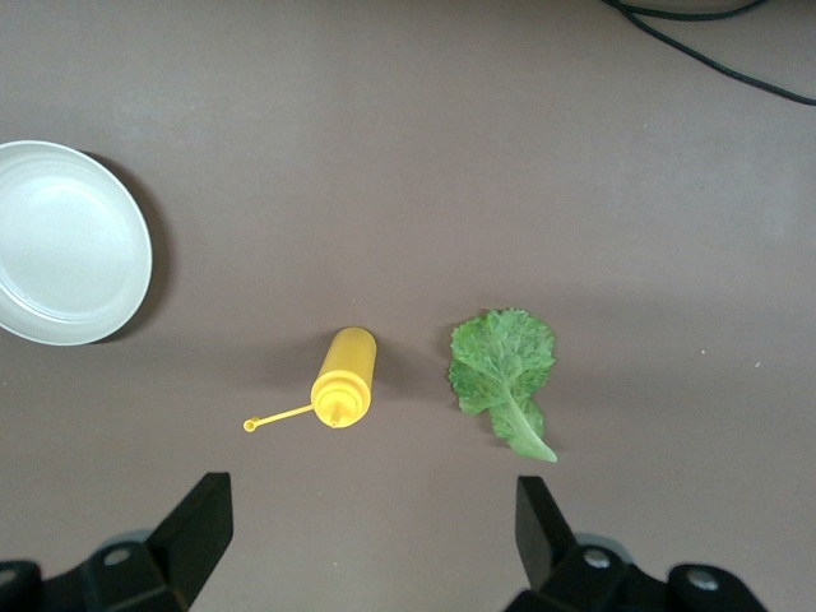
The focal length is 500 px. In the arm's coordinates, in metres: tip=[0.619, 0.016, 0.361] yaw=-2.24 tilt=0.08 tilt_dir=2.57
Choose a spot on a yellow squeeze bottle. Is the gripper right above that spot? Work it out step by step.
Yellow squeeze bottle: at (341, 389)
Where the gripper would land: (394, 299)
Gap right in the image ≈ -0.039 m
Gap up in the image ≈ -0.042 m
Image right, in the arm's axes = (cos(yaw), sin(yaw)) = (cos(-2.24), sin(-2.24)) = (-0.620, -0.784)
Image up, in the arm's axes = (-sin(yaw), cos(yaw)) = (0.784, -0.620)
Move = gap right * image right + gap up * image up = -0.039 * (-0.620, -0.784) + (-0.042) * (0.784, -0.620) = (-0.009, 0.057) m
Target = tip + move = (0.619, 0.016) + (-0.009, 0.057) = (0.610, 0.073) m
Length of the move = sqrt((-0.009)^2 + 0.057^2) = 0.058 m
Lined up (within 0.02 m)? 0.058 >= 0.02, so no
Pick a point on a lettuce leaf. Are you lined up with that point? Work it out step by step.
Lettuce leaf: at (502, 362)
Where the gripper would land: (394, 299)
Gap right in the image ≈ 0.111 m
Gap up in the image ≈ -0.064 m
Image right, in the arm's axes = (cos(yaw), sin(yaw)) = (cos(-2.24), sin(-2.24)) = (-0.620, -0.784)
Image up, in the arm's axes = (-sin(yaw), cos(yaw)) = (0.784, -0.620)
Move = gap right * image right + gap up * image up = 0.111 * (-0.620, -0.784) + (-0.064) * (0.784, -0.620) = (-0.119, -0.047) m
Target = tip + move = (0.619, 0.016) + (-0.119, -0.047) = (0.500, -0.031) m
Length of the move = sqrt((-0.119)^2 + (-0.047)^2) = 0.128 m
Lined up (within 0.02 m)? 0.128 >= 0.02, so no
